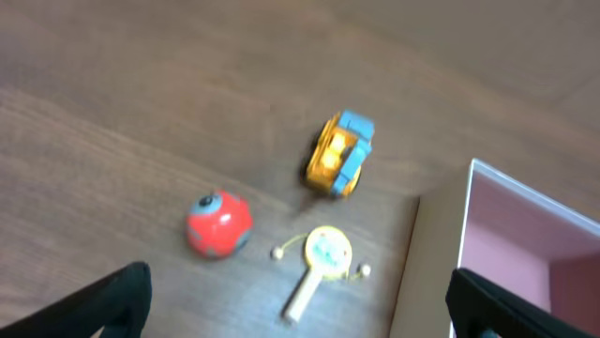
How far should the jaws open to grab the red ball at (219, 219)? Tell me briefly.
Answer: The red ball at (219, 219) is roughly 5 centimeters across.
